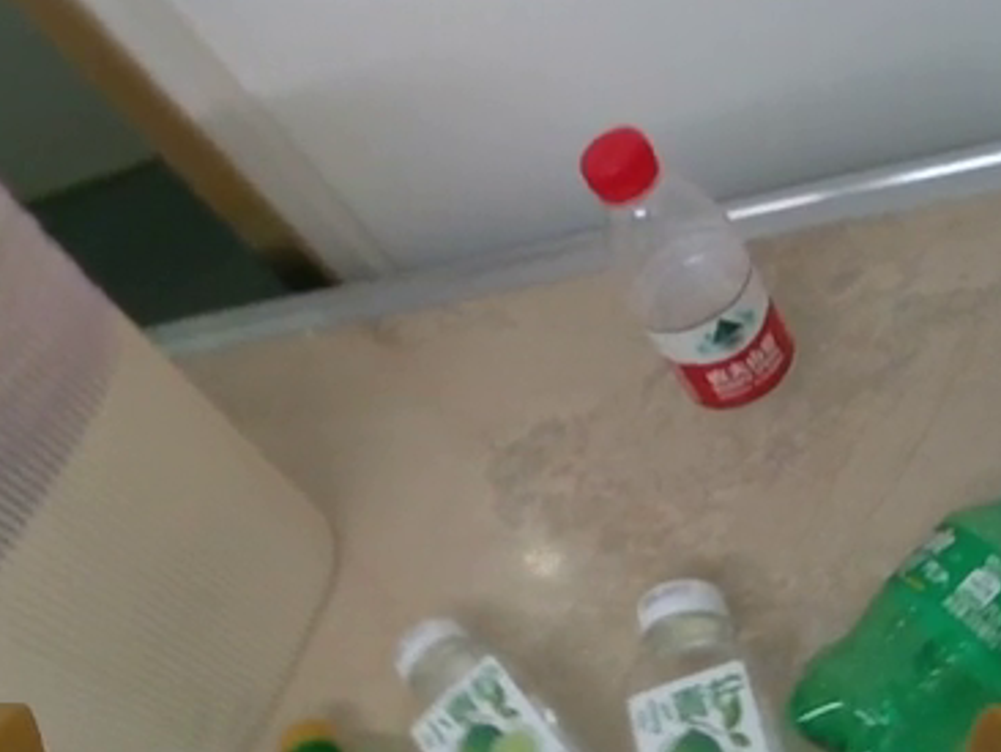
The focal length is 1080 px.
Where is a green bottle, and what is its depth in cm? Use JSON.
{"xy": [988, 594], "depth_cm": 38.5}
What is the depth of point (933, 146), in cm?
67.4
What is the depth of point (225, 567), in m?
0.583
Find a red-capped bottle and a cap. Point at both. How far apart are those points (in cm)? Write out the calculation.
Red-capped bottle: at (698, 293), depth ~ 49.7 cm
Cap: at (619, 168), depth ~ 45.8 cm
Gap in the image plane ~ 6.5 cm
Depth gap = 49.7 - 45.8 = 3.9 cm
Distance = sqrt(gap in the image plane**2 + depth gap**2) = sqrt(6.5**2 + 3.9**2) = 7.6 cm
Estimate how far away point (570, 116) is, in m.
0.732
